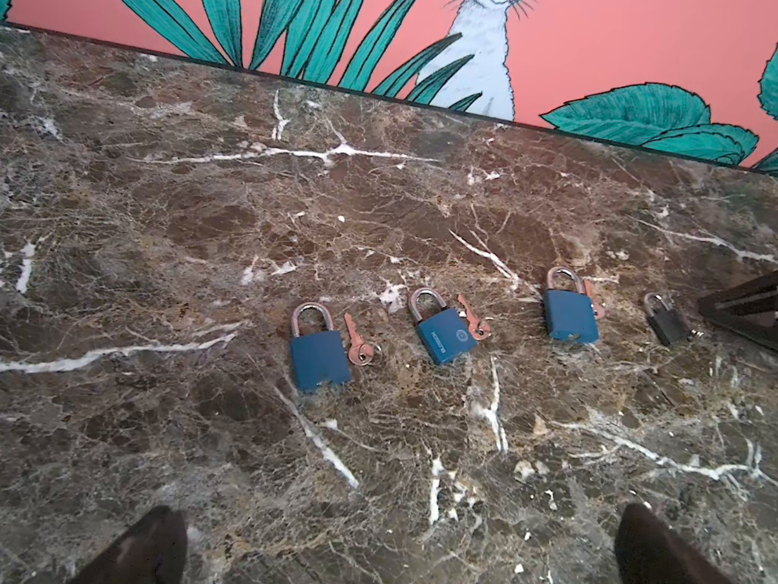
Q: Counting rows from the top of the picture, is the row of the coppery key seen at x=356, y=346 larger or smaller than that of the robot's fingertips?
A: smaller
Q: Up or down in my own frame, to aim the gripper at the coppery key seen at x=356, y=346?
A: down
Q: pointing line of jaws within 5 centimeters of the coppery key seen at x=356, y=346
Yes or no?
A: no
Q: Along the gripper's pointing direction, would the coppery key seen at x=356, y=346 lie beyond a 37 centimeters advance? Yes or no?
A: no
